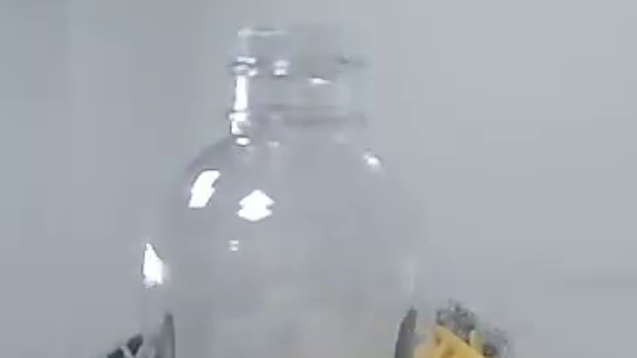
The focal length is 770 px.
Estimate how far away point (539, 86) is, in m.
1.173
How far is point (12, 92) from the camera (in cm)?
213.1
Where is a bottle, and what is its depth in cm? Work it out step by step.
Pixel: (280, 261)
Opposite edges: (146, 326), (413, 321)
Size in pixels = sqrt((413 - 146)**2 + (326 - 321)**2) = 267 px
True size ~ 4.6 cm
Depth = focal length * true size / size in pixels = 770 * 4.6 / 267 = 13.3 cm
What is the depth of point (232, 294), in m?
0.127
